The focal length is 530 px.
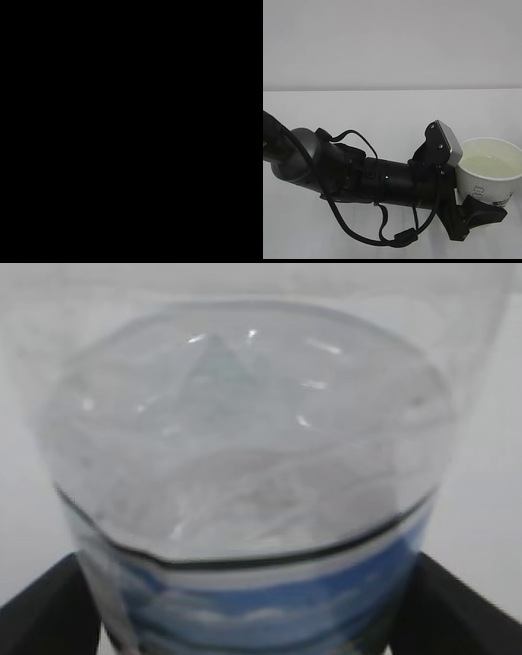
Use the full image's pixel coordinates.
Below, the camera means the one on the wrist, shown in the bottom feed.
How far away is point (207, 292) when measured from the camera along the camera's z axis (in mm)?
385

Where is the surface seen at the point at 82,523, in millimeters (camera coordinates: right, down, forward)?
(-75, 27, 222)

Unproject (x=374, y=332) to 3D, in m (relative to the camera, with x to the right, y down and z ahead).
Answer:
(0.072, -0.080, 0.340)

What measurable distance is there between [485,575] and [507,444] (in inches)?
3.29

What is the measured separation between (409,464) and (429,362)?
9.0 centimetres

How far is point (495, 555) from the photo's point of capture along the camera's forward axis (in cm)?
21.4

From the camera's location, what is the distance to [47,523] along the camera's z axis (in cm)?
22.2

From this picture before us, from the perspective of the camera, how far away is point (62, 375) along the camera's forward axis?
11.77 inches

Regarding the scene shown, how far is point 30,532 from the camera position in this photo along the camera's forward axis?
0.218m

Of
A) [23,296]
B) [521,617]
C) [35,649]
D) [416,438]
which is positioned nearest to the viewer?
[35,649]

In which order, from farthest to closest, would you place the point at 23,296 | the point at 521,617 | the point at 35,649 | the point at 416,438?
the point at 23,296 > the point at 416,438 > the point at 521,617 > the point at 35,649

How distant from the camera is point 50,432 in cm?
26.4

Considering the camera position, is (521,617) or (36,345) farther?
(36,345)

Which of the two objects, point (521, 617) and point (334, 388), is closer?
point (521, 617)

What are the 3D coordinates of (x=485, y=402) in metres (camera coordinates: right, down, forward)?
(0.119, -0.030, 0.288)

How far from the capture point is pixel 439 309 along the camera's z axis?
14.31 inches

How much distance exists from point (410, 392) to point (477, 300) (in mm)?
127

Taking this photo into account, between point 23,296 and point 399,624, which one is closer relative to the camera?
point 399,624

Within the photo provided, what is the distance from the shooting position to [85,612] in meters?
0.105

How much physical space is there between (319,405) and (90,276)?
206 mm

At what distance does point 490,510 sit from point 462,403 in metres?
0.075

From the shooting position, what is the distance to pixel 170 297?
373 mm

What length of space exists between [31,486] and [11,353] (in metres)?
0.119
